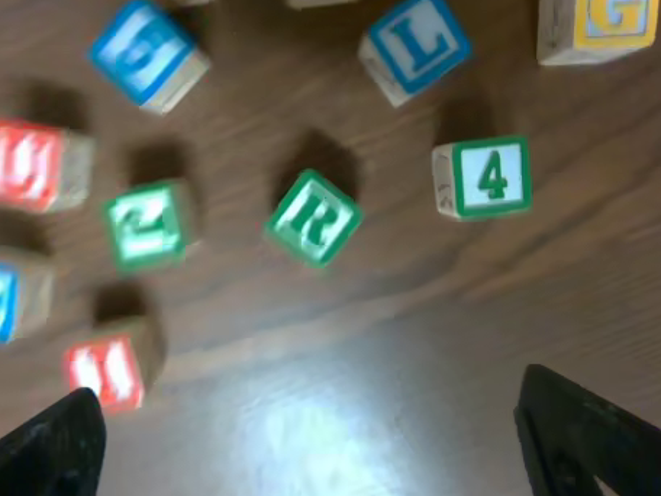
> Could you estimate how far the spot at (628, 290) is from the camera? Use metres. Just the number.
0.229
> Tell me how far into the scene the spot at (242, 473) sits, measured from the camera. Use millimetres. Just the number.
237
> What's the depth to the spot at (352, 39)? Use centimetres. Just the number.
20.7
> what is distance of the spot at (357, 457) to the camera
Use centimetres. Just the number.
23.8
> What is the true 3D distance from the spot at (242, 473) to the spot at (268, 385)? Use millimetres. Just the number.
51
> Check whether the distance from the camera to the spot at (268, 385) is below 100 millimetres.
no
